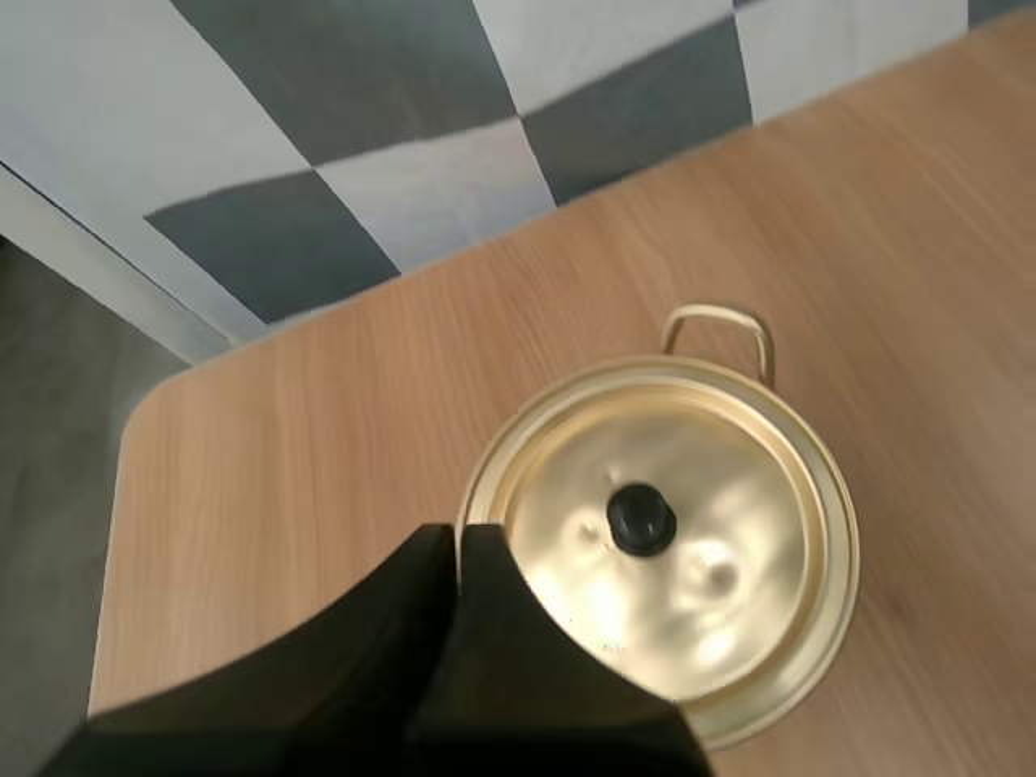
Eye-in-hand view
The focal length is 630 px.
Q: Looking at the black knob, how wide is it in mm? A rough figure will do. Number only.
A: 25
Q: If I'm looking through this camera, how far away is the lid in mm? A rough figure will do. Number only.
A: 271
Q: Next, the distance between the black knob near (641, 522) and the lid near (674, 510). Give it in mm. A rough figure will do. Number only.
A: 30
